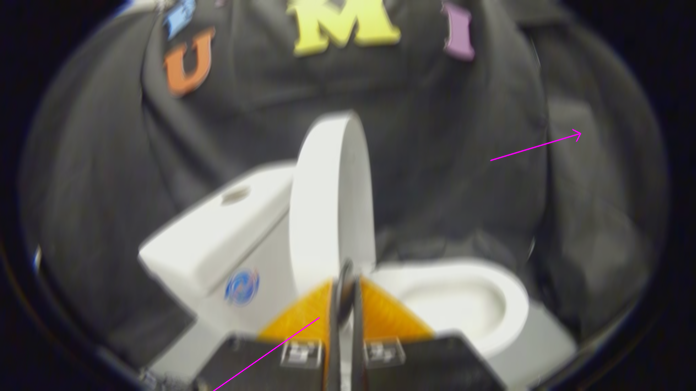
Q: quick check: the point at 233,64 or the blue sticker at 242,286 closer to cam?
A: blue sticker at 242,286
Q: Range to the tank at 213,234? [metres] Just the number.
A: 0.187
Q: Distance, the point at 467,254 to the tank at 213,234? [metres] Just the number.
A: 1.247
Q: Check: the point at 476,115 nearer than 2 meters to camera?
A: yep
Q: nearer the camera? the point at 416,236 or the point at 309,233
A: point at 309,233
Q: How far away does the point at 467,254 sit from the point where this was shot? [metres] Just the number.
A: 1.066
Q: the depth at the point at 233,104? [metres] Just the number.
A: 0.775
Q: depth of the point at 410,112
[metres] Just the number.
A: 0.807
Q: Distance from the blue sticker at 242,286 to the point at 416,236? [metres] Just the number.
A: 1.070
